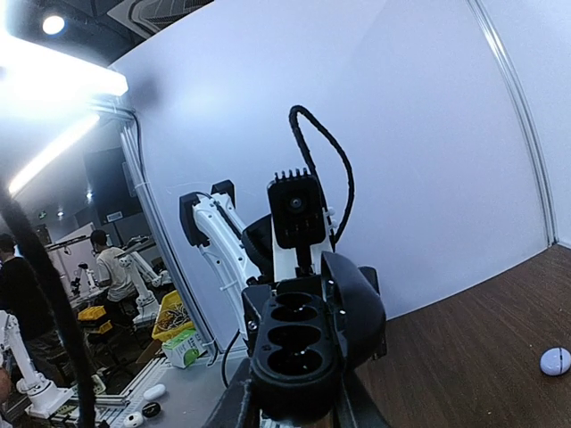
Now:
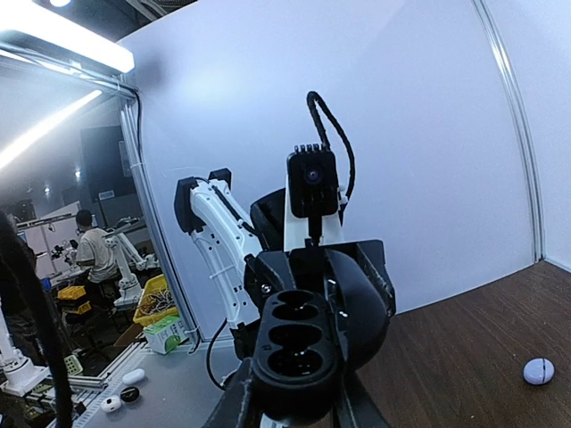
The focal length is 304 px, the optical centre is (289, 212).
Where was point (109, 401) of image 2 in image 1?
[131, 418]
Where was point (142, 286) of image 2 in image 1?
[159, 302]
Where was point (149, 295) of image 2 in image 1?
[166, 311]
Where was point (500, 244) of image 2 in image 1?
[511, 232]
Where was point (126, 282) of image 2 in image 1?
[143, 299]
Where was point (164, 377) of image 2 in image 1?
[184, 391]
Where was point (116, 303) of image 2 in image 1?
[135, 321]
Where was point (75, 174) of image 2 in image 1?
[86, 196]
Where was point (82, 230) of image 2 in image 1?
[98, 251]
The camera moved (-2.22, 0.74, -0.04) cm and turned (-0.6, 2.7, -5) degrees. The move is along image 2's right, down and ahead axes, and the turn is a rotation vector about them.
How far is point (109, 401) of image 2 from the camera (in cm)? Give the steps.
Same point in image 1: (131, 418)
Lens distortion: too large to triangulate
Estimated depth ≈ 51.4 cm
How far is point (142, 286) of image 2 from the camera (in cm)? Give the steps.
Same point in image 1: (159, 302)
Lens distortion: too large to triangulate
Estimated depth ≈ 128.8 cm
